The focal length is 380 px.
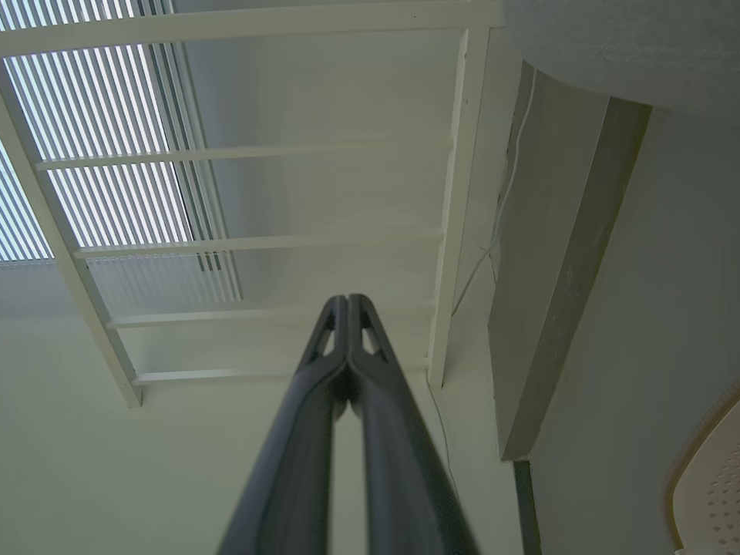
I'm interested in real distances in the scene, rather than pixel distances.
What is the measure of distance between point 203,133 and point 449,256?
57.7 cm

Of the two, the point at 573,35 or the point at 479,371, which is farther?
the point at 479,371

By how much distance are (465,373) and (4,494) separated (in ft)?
4.278

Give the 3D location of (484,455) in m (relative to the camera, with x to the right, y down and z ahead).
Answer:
(0.302, 0.474, 1.024)

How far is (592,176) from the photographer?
629mm

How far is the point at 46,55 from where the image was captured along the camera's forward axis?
0.615 m

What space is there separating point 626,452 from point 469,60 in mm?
727

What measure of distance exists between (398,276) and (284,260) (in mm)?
332

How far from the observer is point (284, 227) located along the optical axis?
1003mm

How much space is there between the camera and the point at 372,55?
2.446 feet

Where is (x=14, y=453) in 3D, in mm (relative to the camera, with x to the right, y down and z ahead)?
(-982, 490, 919)

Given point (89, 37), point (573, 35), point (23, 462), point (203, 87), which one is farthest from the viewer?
point (23, 462)

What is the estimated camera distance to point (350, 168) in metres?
0.934

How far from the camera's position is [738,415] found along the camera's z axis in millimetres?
362

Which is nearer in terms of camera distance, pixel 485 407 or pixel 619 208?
pixel 619 208

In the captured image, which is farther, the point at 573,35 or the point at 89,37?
the point at 89,37

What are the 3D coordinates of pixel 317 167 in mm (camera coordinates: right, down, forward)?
(-132, -272, 924)

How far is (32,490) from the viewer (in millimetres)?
896

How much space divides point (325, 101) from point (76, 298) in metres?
0.715

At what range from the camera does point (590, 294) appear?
2.463ft

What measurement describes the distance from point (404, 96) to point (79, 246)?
0.779m

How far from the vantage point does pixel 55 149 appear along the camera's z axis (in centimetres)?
68.0

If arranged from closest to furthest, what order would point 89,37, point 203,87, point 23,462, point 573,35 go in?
1. point 573,35
2. point 89,37
3. point 203,87
4. point 23,462
